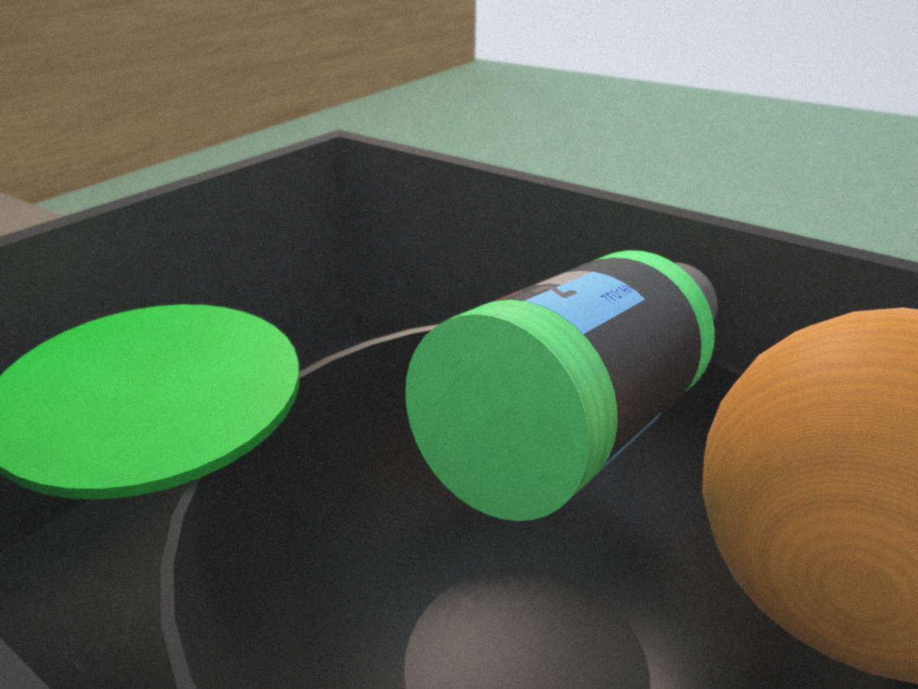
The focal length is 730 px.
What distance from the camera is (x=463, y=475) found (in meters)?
0.18

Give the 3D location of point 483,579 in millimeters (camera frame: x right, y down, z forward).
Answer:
(9, 87, 270)

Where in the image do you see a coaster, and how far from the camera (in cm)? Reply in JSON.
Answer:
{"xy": [143, 400], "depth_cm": 22.9}

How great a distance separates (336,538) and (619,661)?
10.5 centimetres

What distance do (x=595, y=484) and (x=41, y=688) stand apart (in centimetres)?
21.1

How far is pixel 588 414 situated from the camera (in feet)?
0.52

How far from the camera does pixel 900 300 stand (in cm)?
24.3

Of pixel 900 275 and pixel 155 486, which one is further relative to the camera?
pixel 900 275

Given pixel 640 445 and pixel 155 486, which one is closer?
pixel 155 486

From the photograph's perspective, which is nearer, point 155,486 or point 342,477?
point 155,486

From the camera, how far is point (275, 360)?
24.9cm

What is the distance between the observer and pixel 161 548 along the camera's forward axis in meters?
0.29

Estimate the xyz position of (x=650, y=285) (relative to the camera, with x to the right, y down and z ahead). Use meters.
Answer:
(0.054, -0.017, 0.205)

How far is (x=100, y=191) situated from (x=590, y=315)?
3.04 meters

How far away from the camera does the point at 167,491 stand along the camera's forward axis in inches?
12.39

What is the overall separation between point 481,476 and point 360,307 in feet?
0.81

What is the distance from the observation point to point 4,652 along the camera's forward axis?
0.382 feet

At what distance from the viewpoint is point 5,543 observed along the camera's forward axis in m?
0.29
